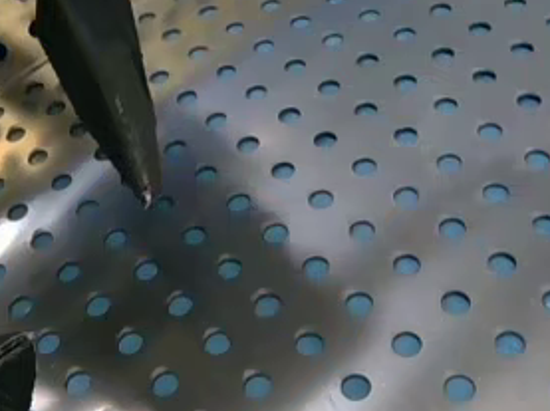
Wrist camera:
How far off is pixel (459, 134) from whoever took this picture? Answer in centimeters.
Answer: Around 21.2 cm.
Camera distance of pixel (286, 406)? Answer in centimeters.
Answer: Somewhere near 16.8 cm.
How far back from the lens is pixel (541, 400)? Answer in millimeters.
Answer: Close to 161 mm.
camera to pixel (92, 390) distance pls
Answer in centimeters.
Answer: It's 17.7 cm away.
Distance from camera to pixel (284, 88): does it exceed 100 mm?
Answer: yes
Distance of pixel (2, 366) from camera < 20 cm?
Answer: yes
